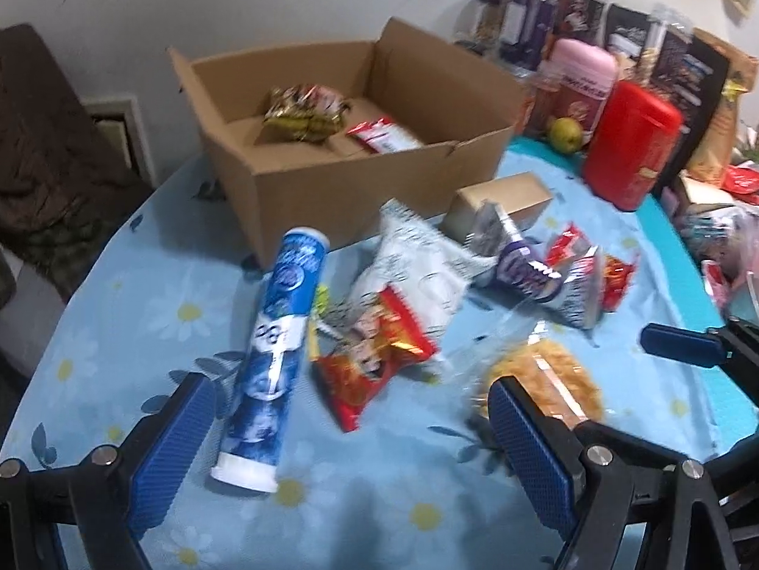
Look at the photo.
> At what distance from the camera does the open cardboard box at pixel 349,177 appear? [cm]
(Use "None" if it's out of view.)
approximately 23.0 centimeters
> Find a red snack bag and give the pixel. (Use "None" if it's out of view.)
380,354
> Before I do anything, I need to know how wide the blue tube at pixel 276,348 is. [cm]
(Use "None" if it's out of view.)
approximately 2.7 centimeters
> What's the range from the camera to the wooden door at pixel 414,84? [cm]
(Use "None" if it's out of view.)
None
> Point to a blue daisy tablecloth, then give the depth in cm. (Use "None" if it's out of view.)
385,518, 16.0 centimeters
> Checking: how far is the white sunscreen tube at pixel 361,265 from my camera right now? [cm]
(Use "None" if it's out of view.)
None
